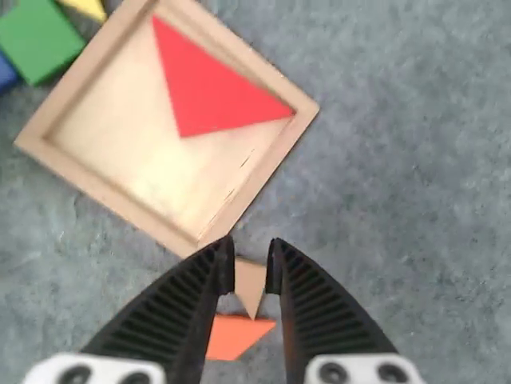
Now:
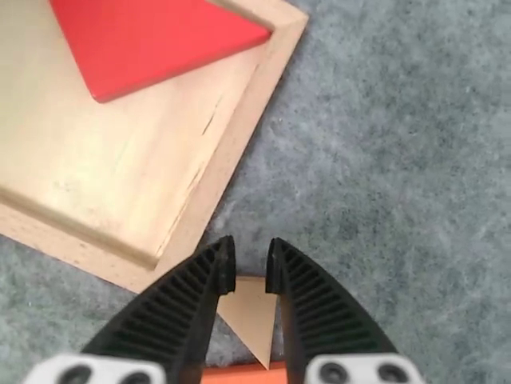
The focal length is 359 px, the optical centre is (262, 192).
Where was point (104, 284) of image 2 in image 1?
[160, 249]
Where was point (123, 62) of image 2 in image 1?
[201, 116]
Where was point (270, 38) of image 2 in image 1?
[293, 116]
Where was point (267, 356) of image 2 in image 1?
[255, 310]
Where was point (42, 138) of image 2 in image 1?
[140, 153]
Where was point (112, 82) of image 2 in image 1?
[192, 128]
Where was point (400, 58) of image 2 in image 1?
[374, 139]
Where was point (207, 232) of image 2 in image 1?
[232, 230]
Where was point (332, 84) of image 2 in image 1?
[327, 148]
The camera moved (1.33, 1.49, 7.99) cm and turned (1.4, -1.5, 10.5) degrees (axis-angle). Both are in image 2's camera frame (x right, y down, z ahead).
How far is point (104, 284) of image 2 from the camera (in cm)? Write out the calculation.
Same point in image 1: (160, 249)
Lens distortion: small
With the camera's turn undone = (160, 249) rotated by (-1.4, 1.5, -10.5) degrees = (182, 274)
Parallax in x = 182 - 104 = 78 px
Pixels from centre = 182 - 262 = -80 px
Depth = (focal length × move right - pixels from centre × move ahead) / parallax = (359 × 1.33 - (-80) × 7.99) / 78 = (477.47 - (-639.2)) / 78 = 1116.67 / 78 = 14.3 cm
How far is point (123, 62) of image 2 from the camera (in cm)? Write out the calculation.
Same point in image 1: (201, 116)
Lens distortion: small
With the camera's turn undone = (201, 116) rotated by (-1.4, 1.5, -10.5) degrees = (199, 137)
Parallax in x = 199 - 123 = 76 px
Pixels from centre = 199 - 262 = -63 px
Depth = (focal length × move right - pixels from centre × move ahead) / parallax = (359 × 1.33 - (-63) × 7.99) / 76 = (477.47 - (-503.37)) / 76 = 980.84 / 76 = 12.9 cm
